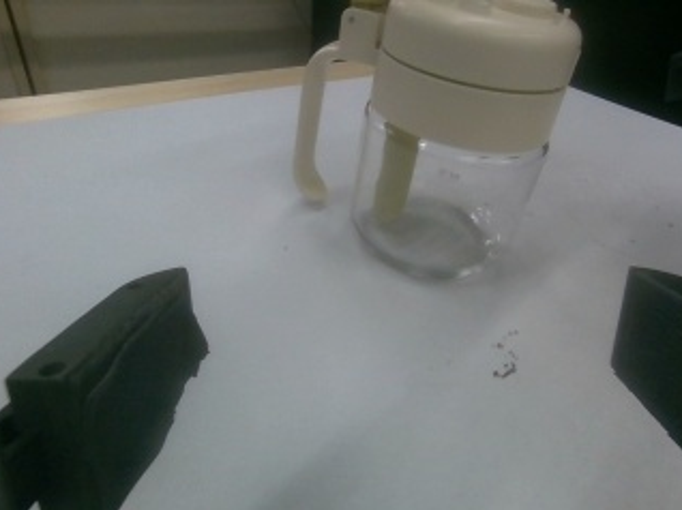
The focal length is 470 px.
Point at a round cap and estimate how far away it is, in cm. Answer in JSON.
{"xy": [498, 46], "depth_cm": 16.1}
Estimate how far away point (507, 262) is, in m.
0.24
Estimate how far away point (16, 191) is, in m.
0.23
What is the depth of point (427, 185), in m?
0.20
